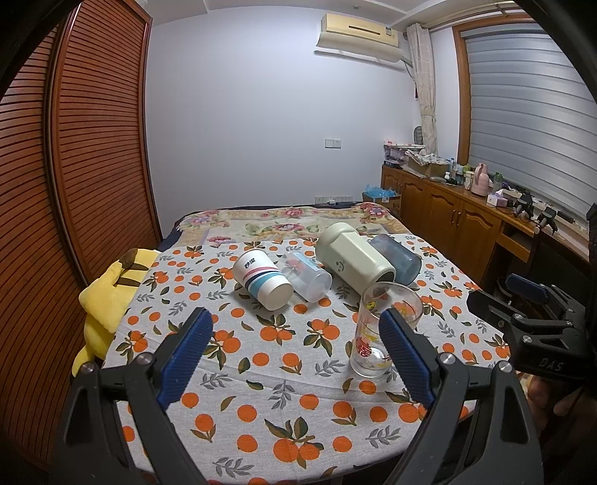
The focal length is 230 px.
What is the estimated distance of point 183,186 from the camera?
2059 millimetres

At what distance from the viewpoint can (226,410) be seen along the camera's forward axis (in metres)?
0.192

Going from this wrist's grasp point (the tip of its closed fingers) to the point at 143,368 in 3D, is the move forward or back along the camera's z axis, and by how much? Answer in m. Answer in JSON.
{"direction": "back", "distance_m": 0.070}

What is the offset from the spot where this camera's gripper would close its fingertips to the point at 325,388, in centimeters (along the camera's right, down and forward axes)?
(3.3, 12.5, 9.2)

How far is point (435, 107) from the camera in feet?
5.631

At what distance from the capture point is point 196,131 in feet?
6.031

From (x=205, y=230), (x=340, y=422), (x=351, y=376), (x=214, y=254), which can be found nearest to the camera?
(x=340, y=422)

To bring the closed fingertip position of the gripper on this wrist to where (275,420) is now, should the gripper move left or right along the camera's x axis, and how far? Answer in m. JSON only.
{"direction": "left", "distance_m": 0.021}

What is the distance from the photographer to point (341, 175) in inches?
91.81

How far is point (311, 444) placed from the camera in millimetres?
163

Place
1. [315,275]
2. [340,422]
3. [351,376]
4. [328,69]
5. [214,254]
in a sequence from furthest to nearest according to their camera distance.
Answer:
1. [328,69]
2. [214,254]
3. [315,275]
4. [351,376]
5. [340,422]

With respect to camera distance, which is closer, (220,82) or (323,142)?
(220,82)

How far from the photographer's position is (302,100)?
6.195 ft

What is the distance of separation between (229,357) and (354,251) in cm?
24.8

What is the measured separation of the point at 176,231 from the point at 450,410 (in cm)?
137.8

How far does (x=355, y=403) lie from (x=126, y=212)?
3.762 feet

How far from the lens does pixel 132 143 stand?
86.9 cm

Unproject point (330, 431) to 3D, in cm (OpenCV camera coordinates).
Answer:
(3.4, 18.7, 17.5)

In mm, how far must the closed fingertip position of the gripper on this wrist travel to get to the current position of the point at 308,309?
223

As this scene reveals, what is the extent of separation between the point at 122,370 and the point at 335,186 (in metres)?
2.475

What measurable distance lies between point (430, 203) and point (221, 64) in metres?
2.272

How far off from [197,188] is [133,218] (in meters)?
1.265

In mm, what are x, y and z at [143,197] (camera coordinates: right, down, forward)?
(-851, -279, 1049)

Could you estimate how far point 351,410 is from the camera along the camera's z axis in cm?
19.7

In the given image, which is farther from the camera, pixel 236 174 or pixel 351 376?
pixel 236 174

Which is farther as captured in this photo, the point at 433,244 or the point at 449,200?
the point at 433,244

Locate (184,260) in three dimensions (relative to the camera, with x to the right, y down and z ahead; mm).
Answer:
(-245, 27, 460)
